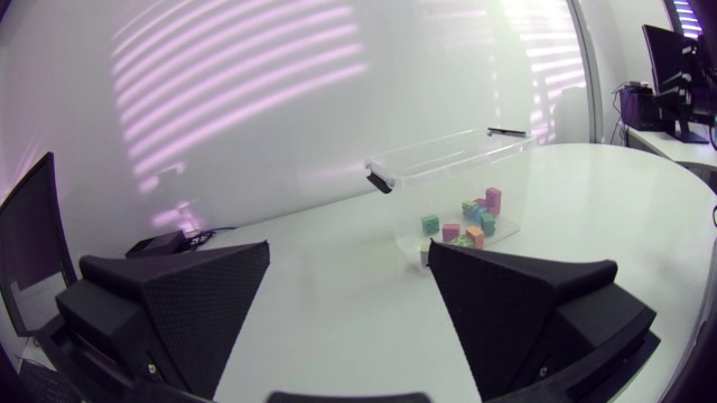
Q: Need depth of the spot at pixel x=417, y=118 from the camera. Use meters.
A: ~0.79 meters.
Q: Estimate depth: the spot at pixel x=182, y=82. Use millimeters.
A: ~658 millimeters.
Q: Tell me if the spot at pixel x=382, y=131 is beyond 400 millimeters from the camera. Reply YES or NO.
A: YES.
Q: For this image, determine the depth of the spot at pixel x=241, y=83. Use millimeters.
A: ~693 millimeters.
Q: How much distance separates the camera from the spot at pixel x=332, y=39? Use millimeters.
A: ~695 millimeters.
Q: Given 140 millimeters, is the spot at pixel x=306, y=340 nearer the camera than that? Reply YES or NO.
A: NO.
